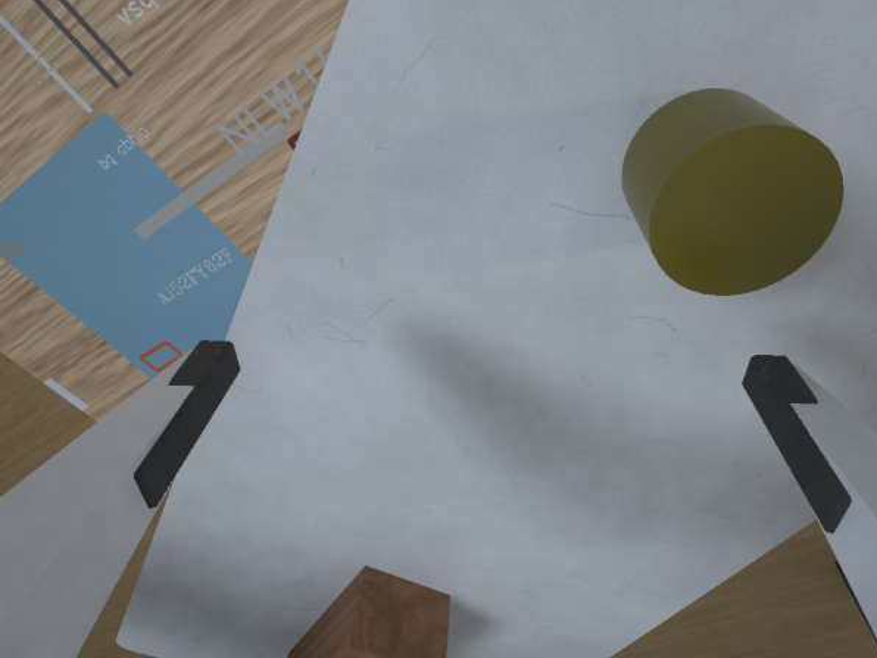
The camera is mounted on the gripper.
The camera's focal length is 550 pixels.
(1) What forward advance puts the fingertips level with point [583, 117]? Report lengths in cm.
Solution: 5.1 cm
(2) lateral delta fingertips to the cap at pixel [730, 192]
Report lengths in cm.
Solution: 5.0 cm to the right
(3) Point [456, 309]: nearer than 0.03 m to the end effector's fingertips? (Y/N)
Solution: N
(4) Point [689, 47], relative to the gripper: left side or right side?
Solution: Right
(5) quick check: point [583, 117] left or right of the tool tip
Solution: Right
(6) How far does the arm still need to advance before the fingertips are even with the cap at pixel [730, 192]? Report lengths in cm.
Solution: 1.9 cm
